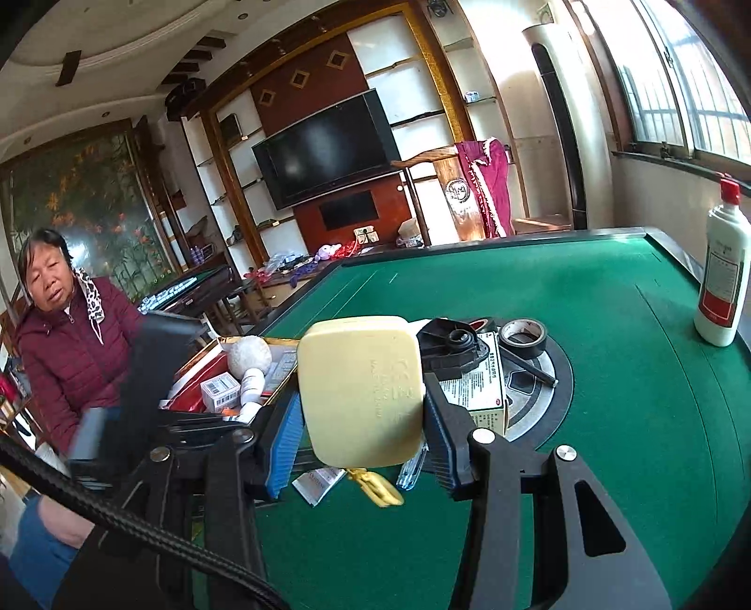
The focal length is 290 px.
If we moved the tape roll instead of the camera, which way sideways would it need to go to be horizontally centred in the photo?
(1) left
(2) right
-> 1
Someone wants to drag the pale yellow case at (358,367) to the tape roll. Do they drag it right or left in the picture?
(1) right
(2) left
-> 1
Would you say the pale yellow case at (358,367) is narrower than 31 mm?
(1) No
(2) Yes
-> 1
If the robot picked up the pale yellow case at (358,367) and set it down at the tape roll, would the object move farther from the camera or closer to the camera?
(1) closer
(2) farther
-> 2
